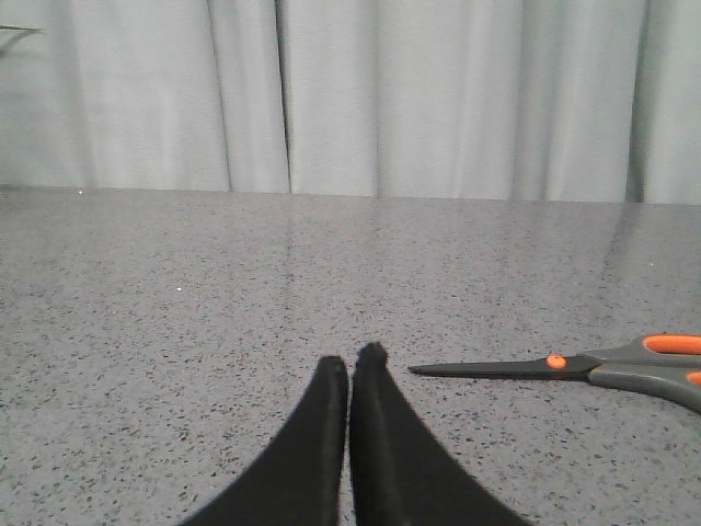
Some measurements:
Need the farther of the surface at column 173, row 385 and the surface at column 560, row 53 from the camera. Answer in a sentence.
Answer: It would be the surface at column 560, row 53.
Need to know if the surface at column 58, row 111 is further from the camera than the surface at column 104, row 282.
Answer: Yes
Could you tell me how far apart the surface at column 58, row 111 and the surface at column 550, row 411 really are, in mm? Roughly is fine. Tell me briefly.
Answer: approx 588 mm
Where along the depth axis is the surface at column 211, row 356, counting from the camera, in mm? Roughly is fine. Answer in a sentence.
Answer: It's about 313 mm away.
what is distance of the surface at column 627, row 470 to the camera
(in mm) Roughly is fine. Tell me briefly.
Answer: Approximately 236 mm.
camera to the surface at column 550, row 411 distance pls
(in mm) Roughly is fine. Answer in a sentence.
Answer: I'd say 273 mm.
